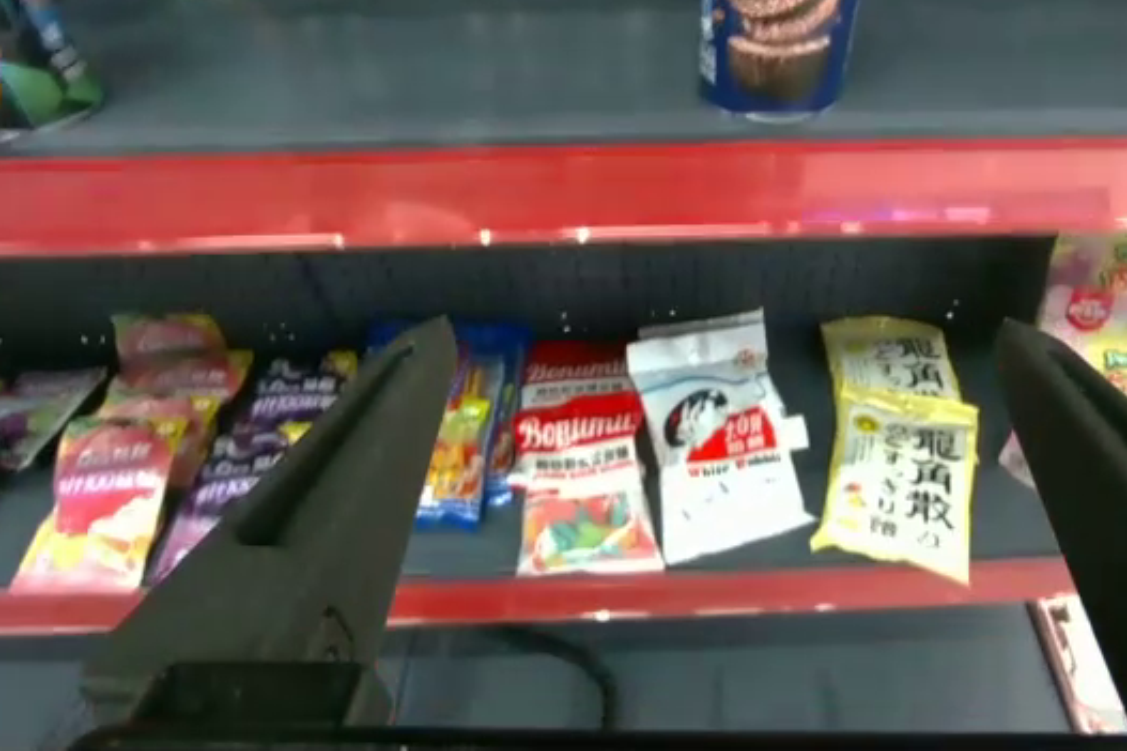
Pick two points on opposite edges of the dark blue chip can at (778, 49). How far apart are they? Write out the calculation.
True size ≈ 6.0 cm
Opposite edges: (702, 49), (847, 49)
Apparent size = 847 - 702 = 145 px
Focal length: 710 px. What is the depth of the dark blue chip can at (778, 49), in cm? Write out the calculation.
Depth = focal length × true size / apparent size = 710 × 6.0 / 145 = 29.4 cm
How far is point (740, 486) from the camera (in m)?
0.63
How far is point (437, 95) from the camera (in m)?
0.33
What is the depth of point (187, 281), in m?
0.73
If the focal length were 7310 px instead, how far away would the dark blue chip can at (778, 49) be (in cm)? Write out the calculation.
Depth = focal length × true size / apparent size = 7310 × 6.0 / 145 = 302.5 cm
